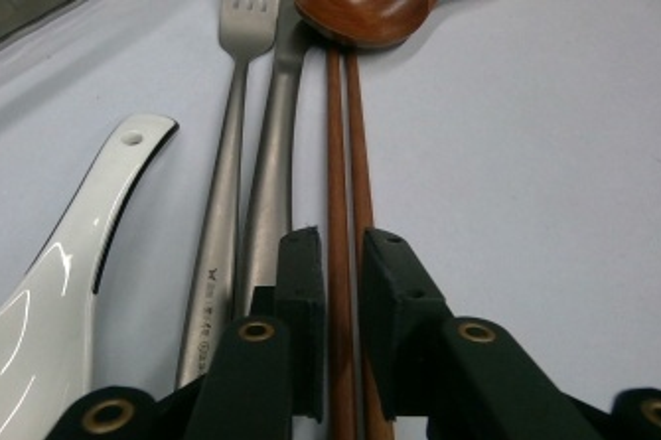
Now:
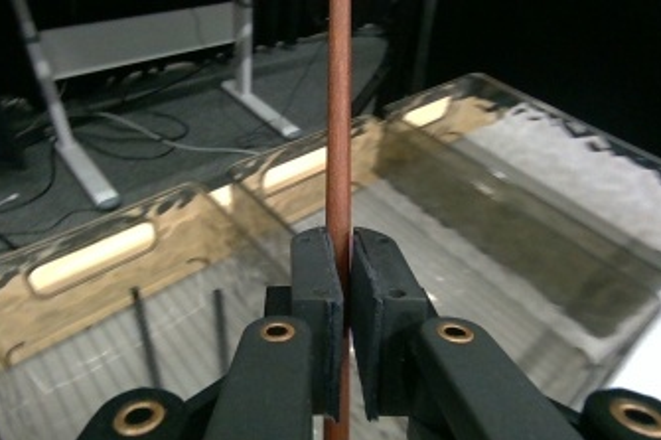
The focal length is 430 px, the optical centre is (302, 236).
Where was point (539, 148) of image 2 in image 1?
out of view
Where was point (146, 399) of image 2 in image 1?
on the gripper
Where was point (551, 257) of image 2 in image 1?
out of view
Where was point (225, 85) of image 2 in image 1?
out of view
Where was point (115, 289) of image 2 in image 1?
out of view
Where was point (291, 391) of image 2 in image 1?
on the gripper
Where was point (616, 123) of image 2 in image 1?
out of view
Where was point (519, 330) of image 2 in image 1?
out of view
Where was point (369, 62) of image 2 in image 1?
out of view
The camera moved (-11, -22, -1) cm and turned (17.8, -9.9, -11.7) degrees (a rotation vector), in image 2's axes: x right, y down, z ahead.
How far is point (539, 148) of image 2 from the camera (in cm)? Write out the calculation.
In image 1: out of view, so can't triangulate
Depth by eye ≈ 45.5 cm
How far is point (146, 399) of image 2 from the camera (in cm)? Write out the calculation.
In image 1: it moves with the camera, so can't triangulate
Depth by eye ≈ 6.0 cm
